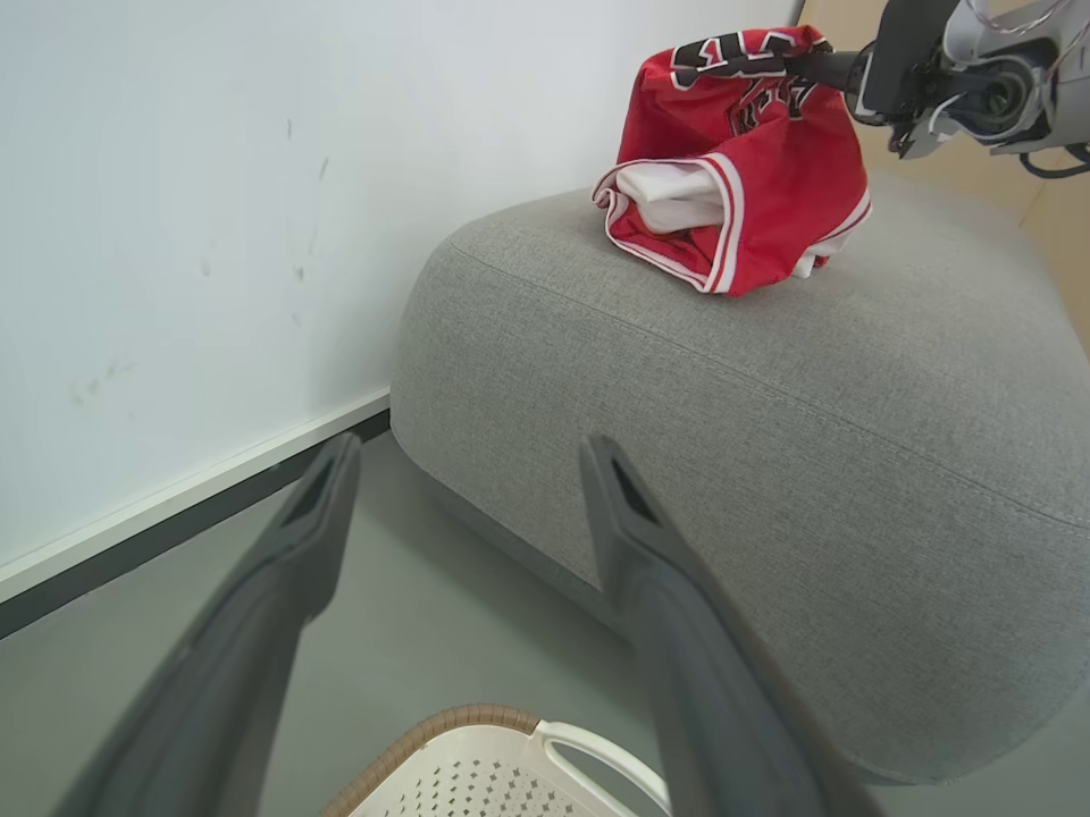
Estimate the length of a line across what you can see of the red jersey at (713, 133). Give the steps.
Actual size ≈ 18.2 cm
Endpoints: (688, 45), (759, 287)
Apparent size = √((759 − 688)² + (287 − 45)²) = 252 px
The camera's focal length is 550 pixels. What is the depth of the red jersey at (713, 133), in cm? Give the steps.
Depth = focal length × actual size ÷ apparent size = 550 × 18.2 ÷ 252 = 39.7 cm
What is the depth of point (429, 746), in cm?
31.5
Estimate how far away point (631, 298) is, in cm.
39.2
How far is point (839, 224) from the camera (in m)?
0.366
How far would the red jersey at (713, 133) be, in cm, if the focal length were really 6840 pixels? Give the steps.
Depth = focal length × actual size ÷ apparent size = 6840 × 18.2 ÷ 252 = 494.0 cm
